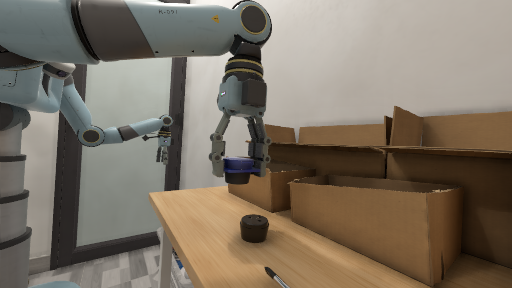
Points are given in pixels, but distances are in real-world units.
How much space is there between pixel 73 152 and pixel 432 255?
1753mm

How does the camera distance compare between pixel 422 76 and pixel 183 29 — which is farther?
pixel 422 76

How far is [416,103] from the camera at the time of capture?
1.621ft

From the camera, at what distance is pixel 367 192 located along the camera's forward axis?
262 mm

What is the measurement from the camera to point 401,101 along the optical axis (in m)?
0.518

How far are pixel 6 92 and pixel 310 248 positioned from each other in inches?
30.34

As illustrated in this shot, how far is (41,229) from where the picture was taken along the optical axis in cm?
121.3

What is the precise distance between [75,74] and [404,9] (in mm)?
1749

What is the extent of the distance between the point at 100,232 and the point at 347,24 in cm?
190.0

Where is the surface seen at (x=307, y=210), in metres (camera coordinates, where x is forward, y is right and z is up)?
(0.336, 0.089, -0.115)

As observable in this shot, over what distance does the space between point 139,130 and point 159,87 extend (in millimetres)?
766

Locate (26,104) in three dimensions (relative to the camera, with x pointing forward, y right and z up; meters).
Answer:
(0.518, -0.613, 0.105)

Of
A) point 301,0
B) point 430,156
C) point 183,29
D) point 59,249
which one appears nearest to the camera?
point 183,29

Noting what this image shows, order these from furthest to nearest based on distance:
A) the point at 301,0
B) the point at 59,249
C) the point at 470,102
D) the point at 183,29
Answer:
the point at 59,249
the point at 301,0
the point at 470,102
the point at 183,29

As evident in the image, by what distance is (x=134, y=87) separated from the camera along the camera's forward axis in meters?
1.479

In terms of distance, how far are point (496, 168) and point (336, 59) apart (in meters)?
0.514

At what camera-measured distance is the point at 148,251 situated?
59.35 inches

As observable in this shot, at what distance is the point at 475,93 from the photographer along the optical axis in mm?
419

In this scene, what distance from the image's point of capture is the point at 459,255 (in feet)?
0.908

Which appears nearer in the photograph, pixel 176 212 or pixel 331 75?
pixel 176 212

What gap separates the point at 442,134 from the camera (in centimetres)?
44.5

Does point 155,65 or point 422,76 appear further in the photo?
point 155,65

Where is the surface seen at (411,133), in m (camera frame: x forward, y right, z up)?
(0.429, 0.344, 0.023)
